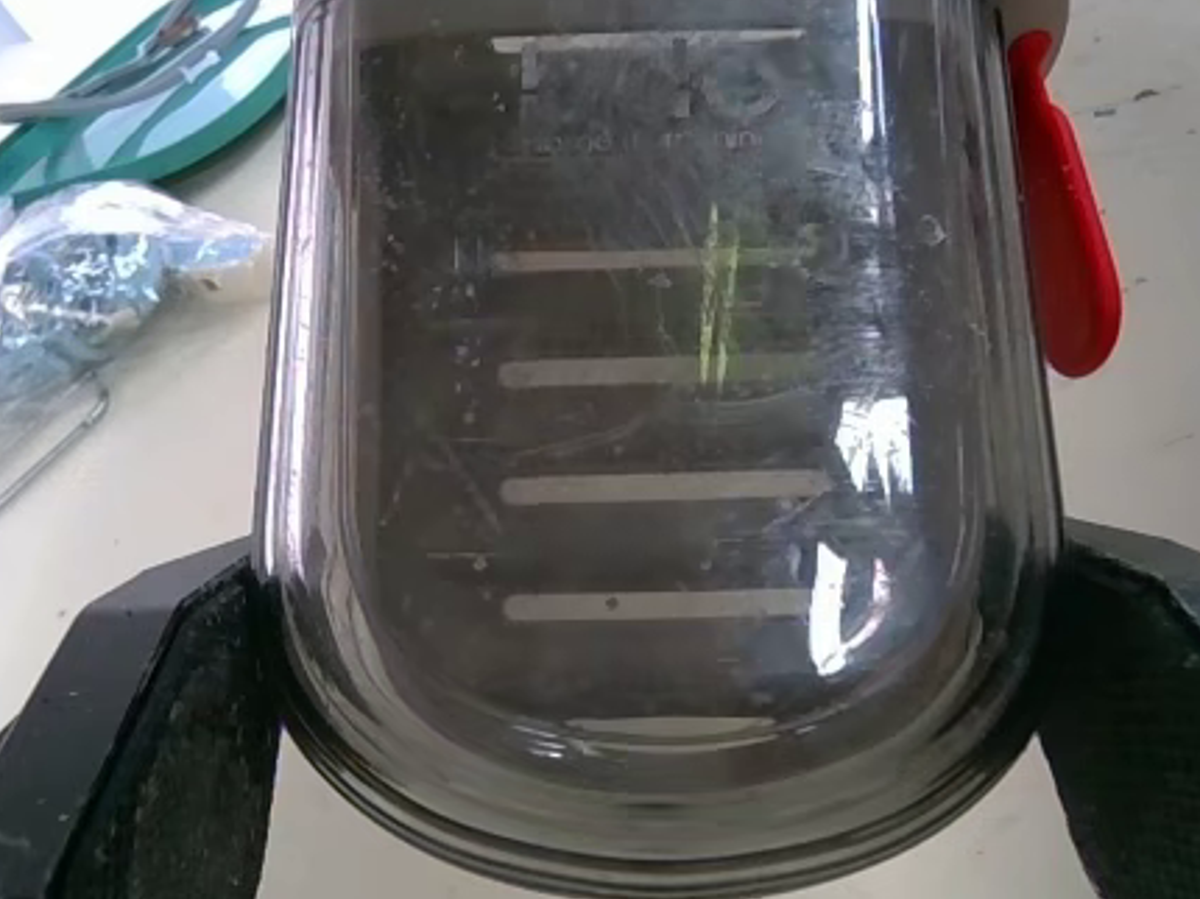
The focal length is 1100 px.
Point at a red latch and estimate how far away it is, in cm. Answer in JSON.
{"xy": [1070, 244], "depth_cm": 10.3}
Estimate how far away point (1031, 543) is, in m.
0.09
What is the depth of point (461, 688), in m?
0.08
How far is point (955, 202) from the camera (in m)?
0.09
